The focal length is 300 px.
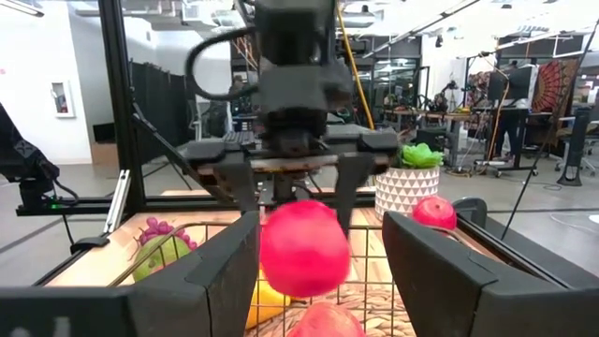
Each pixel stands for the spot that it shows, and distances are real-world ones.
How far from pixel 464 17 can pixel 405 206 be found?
573.0cm

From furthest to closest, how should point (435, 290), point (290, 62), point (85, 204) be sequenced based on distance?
point (85, 204) > point (290, 62) > point (435, 290)

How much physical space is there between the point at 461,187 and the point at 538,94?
1963 mm

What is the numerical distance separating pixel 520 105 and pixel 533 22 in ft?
5.56

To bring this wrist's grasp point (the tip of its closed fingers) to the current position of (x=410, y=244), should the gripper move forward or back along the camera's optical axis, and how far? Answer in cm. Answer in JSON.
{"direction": "back", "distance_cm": 2.4}

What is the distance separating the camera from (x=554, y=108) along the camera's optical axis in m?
4.30

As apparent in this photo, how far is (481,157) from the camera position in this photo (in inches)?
184.68

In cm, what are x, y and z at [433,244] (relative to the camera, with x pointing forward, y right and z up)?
(7.7, 3.4, -1.9)

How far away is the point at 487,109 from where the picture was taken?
444.6 cm

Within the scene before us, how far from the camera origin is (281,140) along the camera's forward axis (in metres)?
0.26

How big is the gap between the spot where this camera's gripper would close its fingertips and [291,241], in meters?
0.12

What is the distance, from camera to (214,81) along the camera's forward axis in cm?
500.8

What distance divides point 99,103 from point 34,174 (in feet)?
15.69

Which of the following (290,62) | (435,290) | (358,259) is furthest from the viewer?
(358,259)

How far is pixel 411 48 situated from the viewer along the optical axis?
17.678ft

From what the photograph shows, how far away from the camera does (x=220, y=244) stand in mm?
77

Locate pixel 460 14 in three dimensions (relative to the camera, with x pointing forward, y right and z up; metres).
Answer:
(5.013, 2.683, 2.583)

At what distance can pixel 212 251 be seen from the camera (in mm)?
73

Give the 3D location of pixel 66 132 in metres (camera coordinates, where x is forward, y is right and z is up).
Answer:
(4.436, -3.417, 0.549)

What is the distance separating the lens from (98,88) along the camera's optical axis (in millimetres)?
4610

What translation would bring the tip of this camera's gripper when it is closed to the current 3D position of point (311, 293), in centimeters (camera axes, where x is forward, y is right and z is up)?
(11.6, -0.1, -7.3)

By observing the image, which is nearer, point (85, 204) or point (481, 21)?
point (85, 204)

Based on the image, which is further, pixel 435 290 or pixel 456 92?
pixel 456 92

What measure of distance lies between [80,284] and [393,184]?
0.57 metres

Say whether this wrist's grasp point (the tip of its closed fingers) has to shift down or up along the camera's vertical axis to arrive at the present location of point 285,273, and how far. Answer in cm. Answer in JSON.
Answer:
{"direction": "down", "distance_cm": 5.7}

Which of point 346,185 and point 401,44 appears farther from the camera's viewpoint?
point 401,44

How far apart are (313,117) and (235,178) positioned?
0.271ft
